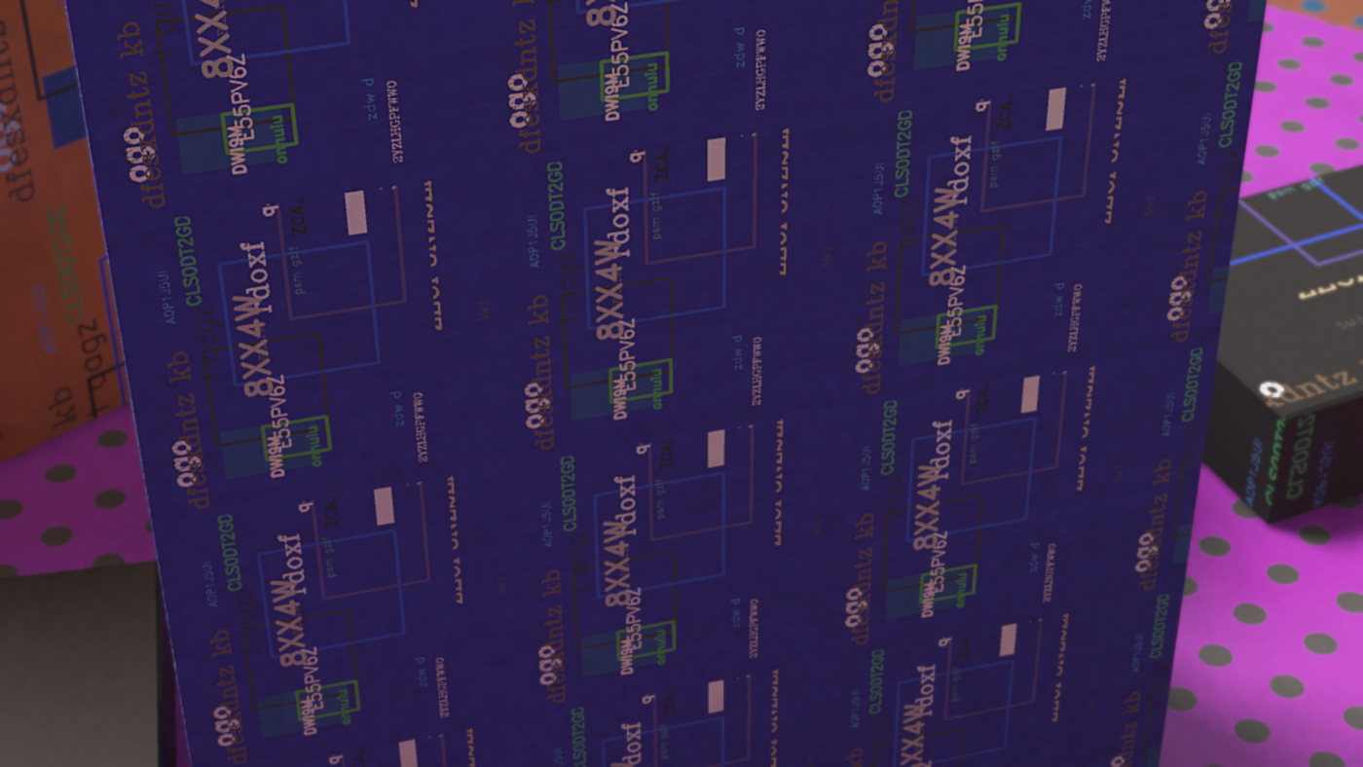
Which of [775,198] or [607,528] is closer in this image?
[775,198]

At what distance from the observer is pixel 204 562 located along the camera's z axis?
1.237 ft

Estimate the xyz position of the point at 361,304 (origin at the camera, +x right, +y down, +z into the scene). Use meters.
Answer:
(-0.045, -0.011, 0.359)

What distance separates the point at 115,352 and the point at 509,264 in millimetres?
228

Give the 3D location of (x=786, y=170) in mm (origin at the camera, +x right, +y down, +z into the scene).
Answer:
(15, -30, 365)

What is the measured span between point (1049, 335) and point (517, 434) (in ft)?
0.276

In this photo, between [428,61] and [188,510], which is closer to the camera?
[428,61]

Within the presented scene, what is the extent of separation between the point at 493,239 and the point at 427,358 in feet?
0.069

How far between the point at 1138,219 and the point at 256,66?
13.7cm

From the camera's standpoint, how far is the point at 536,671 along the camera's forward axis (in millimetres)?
407

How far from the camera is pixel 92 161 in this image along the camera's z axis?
1.098 ft

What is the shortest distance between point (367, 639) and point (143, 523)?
0.529 ft

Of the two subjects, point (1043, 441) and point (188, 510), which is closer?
point (188, 510)

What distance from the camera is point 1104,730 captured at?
0.451 metres

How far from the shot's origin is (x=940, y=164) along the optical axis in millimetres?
372

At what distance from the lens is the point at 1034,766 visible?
45.2 centimetres

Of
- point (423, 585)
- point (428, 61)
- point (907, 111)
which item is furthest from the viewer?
point (423, 585)

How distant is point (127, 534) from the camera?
538mm

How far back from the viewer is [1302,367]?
1.751 feet

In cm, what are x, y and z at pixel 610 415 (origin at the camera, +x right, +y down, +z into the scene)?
(-1.1, 0.5, 38.2)

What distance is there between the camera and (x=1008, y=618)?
42.9cm

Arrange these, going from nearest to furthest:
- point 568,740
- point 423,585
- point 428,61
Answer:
point 428,61
point 423,585
point 568,740
